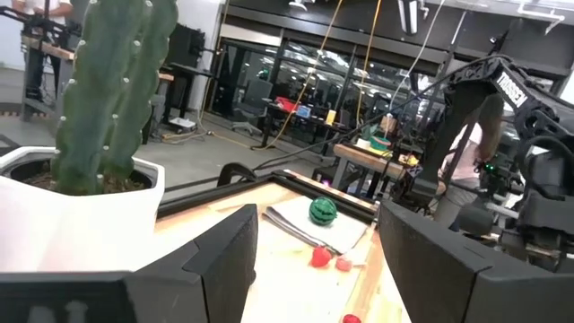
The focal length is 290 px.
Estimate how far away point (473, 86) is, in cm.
60.9
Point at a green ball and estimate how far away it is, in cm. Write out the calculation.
Pixel: (324, 207)
Edges: (312, 221), (332, 201)
Size in pixels = sqrt((332 - 312)^2 + (221 - 201)^2) = 28 px
Physical size: about 6.4 cm
Depth = focal length * physical size / size in pixels = 290 * 6.4 / 28 = 66.3 cm
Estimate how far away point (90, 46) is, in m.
0.216
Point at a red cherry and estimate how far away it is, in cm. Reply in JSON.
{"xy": [321, 255], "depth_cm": 49.8}
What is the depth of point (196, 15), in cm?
434.1
